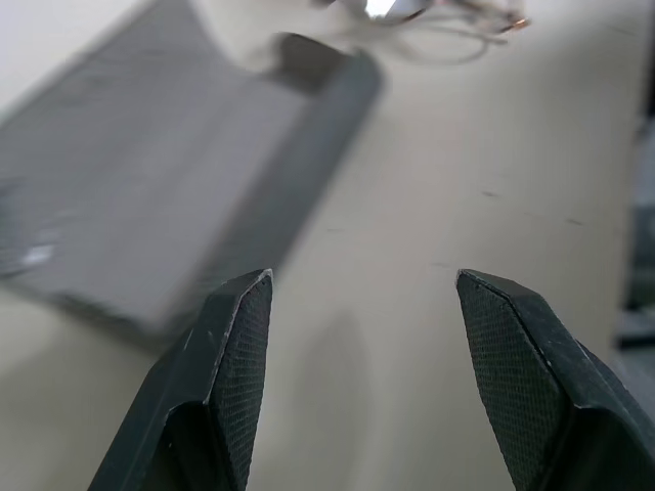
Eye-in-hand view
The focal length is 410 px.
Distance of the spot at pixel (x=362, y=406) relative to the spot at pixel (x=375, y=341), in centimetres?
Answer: 2.2 centimetres
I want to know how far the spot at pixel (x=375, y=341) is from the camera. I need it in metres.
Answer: 0.134 metres
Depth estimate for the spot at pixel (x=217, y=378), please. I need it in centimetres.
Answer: 6.2 centimetres
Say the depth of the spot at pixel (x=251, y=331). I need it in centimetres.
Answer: 8.1 centimetres
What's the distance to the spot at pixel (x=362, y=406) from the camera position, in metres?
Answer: 0.121 metres
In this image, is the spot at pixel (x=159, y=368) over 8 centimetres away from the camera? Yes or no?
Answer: no
